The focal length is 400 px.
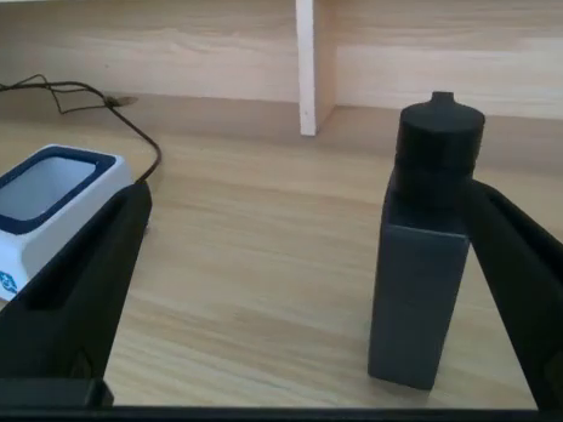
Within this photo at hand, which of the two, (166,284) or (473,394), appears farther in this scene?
(166,284)

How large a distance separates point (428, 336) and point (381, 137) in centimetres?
29.8

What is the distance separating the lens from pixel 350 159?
40.3cm

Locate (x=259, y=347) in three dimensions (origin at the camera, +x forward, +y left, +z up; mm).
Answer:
(231, 13, -79)

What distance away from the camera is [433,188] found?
5.59 inches

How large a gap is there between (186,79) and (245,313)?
449 mm

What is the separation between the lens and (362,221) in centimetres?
32.0

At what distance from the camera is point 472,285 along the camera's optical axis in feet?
0.84

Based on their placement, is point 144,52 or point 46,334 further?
point 144,52

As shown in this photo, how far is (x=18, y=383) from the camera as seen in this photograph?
2.44 inches

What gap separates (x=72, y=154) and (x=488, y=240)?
0.30 meters

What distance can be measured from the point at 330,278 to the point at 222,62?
1.310ft

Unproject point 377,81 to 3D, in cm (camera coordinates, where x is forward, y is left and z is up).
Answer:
(48.8, -11.8, 15.8)

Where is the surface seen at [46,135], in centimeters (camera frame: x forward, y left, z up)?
(53.1, 31.7, 10.2)

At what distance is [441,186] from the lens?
141 millimetres

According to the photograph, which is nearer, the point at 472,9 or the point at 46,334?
the point at 46,334

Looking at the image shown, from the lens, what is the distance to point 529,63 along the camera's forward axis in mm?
416

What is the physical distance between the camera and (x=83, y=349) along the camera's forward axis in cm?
8.0

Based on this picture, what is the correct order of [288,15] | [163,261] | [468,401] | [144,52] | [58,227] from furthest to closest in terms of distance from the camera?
[144,52] → [288,15] → [163,261] → [58,227] → [468,401]

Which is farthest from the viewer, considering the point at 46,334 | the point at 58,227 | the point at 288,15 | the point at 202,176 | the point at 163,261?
the point at 288,15

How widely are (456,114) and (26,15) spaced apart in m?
0.76

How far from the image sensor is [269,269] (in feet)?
0.93

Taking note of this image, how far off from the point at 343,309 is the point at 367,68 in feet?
1.11
